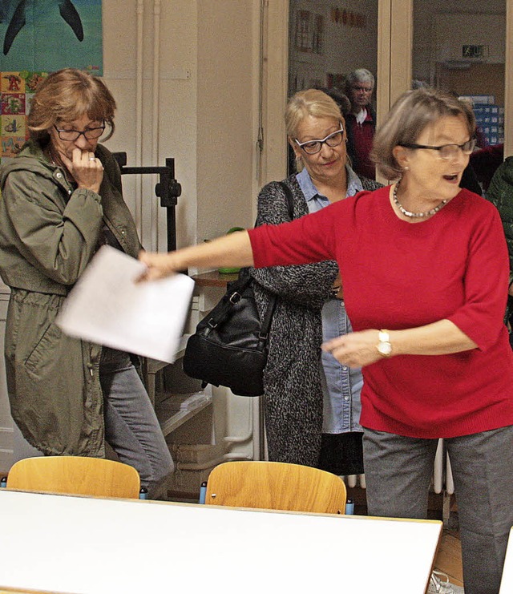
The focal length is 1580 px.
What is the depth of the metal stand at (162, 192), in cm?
601.4
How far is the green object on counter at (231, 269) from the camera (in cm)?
648.2
